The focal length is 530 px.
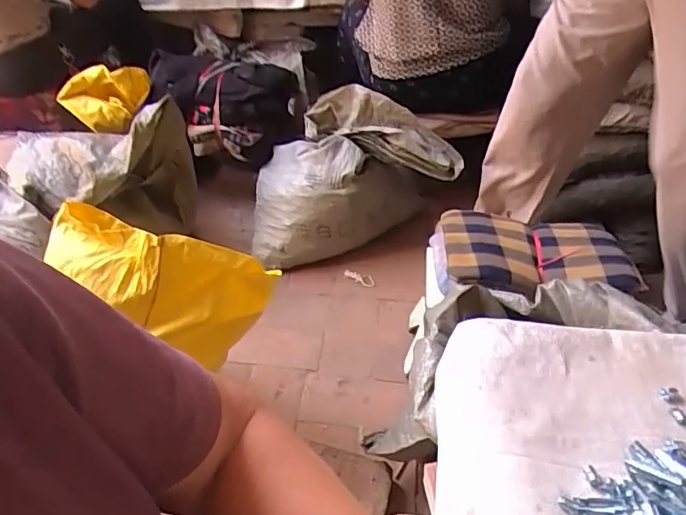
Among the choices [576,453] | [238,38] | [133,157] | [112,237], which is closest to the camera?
[576,453]

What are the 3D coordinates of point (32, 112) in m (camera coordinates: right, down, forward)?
(-0.750, -0.351, 1.276)

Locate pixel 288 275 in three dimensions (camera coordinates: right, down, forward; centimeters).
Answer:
(-12.9, 4.4, 125.0)

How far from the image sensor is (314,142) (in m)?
1.186

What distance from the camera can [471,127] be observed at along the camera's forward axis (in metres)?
1.303

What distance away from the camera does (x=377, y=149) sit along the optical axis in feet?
3.854

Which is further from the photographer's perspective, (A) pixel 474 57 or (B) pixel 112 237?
(A) pixel 474 57

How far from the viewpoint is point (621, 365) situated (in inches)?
20.31

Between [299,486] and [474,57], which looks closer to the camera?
[299,486]

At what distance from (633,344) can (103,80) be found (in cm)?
113.4

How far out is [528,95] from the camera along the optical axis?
112.2cm

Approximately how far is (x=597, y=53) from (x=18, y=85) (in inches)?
49.80

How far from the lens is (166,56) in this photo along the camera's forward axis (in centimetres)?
124.9

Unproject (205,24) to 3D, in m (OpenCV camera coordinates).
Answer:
(-0.360, -0.611, 1.382)

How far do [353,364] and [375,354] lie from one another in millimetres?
54

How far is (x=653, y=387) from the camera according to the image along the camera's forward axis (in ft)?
1.636

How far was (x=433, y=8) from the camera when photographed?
3.307 feet

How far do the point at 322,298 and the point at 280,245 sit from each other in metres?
0.155

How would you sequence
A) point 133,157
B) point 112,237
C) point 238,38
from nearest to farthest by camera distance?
point 112,237 < point 133,157 < point 238,38

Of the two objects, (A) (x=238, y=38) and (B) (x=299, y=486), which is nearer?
(B) (x=299, y=486)

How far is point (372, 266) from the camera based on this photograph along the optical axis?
4.284 ft

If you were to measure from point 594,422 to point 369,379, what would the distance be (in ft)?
2.050

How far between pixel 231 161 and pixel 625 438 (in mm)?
1090
